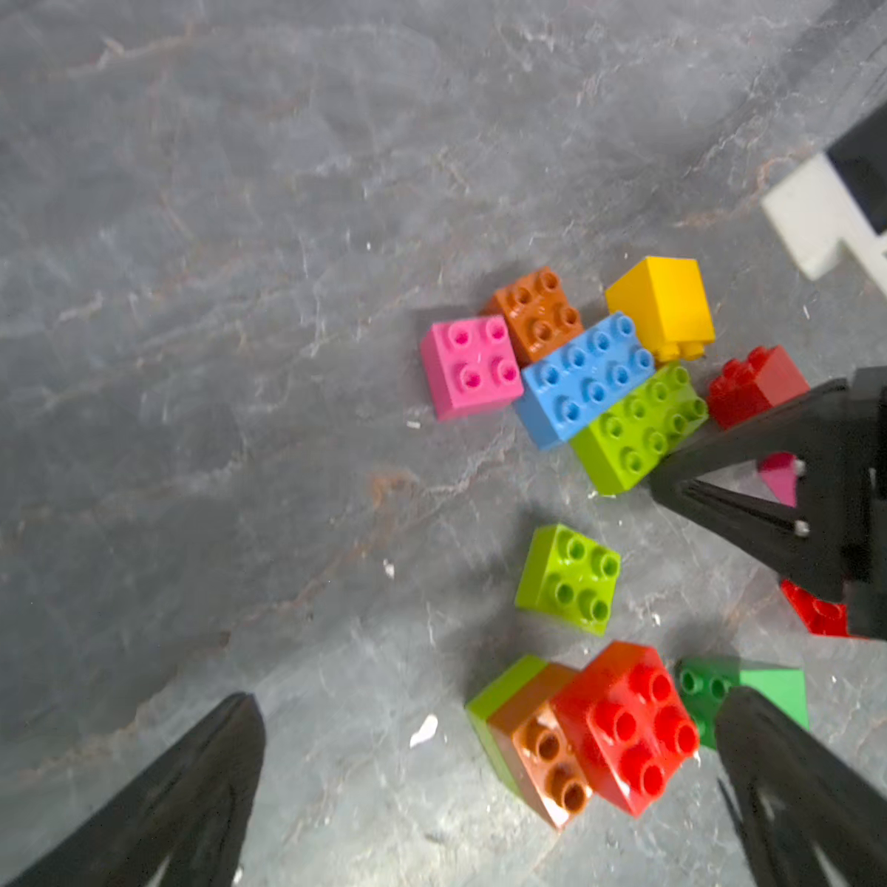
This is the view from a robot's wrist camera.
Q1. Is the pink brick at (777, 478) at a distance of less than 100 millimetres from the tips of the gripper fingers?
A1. No

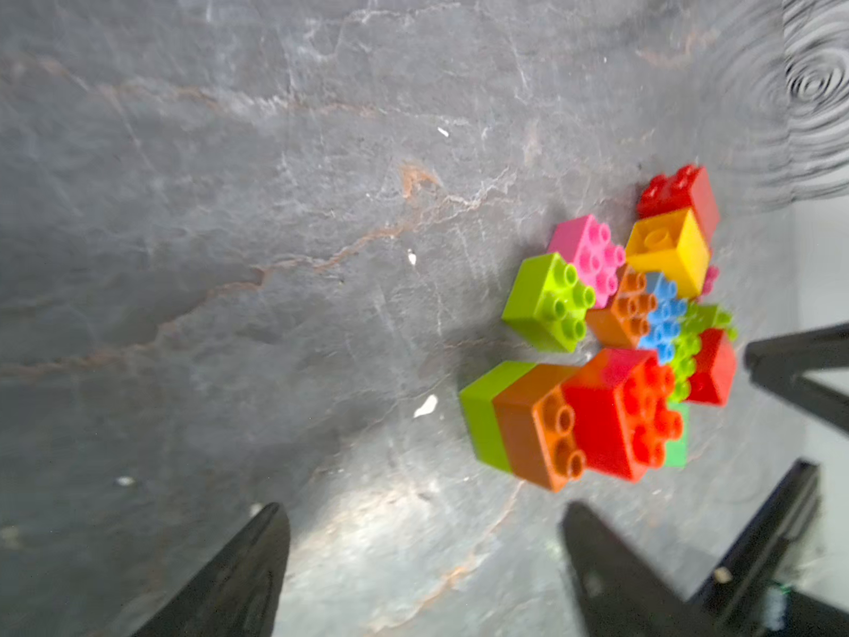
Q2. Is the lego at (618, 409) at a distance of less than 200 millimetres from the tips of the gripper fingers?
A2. Yes

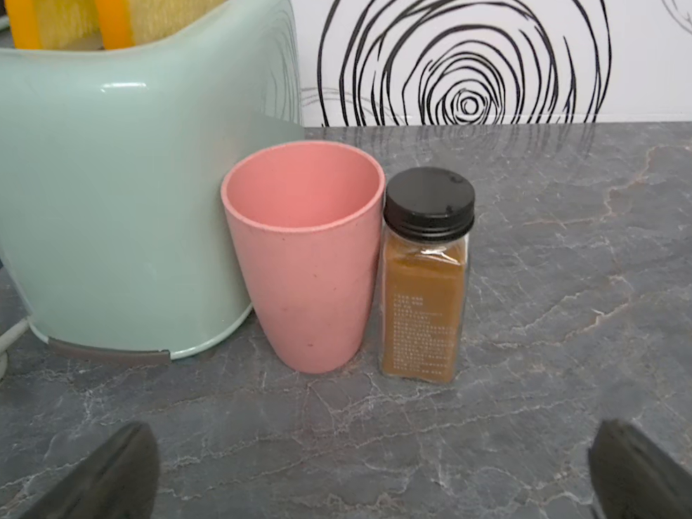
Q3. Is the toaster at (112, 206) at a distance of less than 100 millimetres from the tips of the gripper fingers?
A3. No

